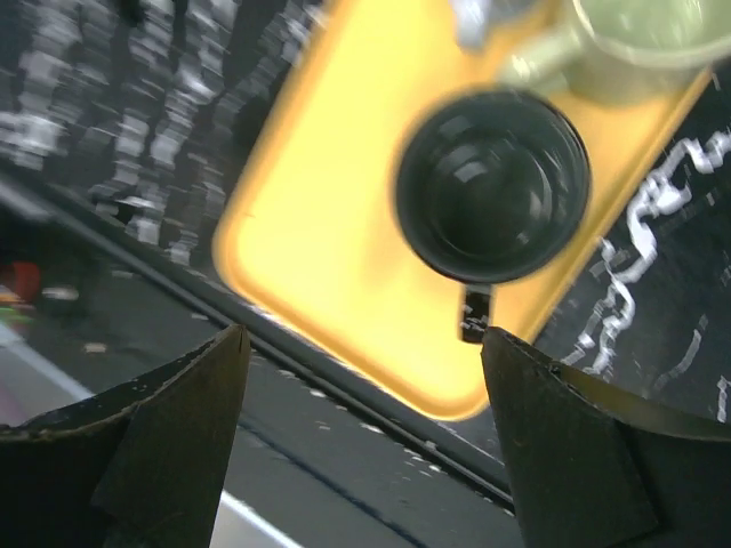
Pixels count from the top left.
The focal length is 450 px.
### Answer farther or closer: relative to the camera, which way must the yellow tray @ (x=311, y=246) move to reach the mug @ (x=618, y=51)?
closer

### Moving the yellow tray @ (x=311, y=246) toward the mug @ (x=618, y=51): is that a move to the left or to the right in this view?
right

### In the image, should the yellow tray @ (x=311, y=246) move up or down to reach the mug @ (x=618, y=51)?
up

